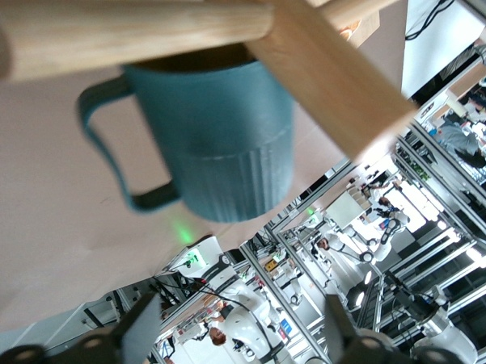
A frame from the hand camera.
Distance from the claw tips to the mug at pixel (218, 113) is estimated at 0.10 metres.
